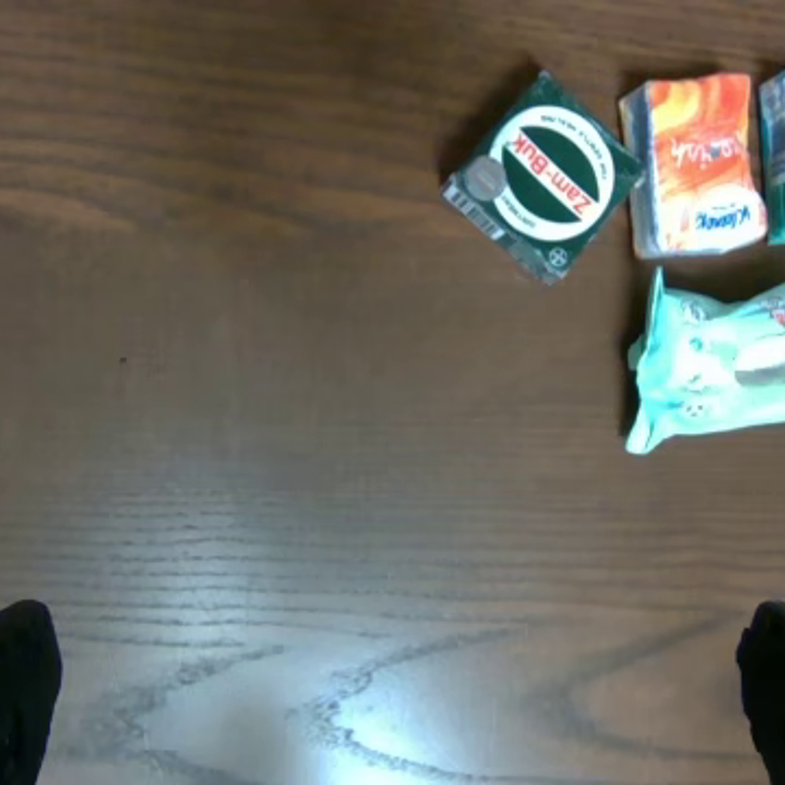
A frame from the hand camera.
the orange pack at (x=685, y=118) side-to-side offset relative to the gripper - right by 12.4 centimetres
fingertip-to-pale green wipes pack at (x=749, y=363) distance - 26.1 centimetres
TCP to the orange pack at (x=685, y=118) along tool axis - 24.8 centimetres
Wrist-cam up/down from the gripper's centerline toward the orange pack at (x=685, y=118) - up
TCP to the green ointment box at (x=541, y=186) along tool axis - 23.3 centimetres
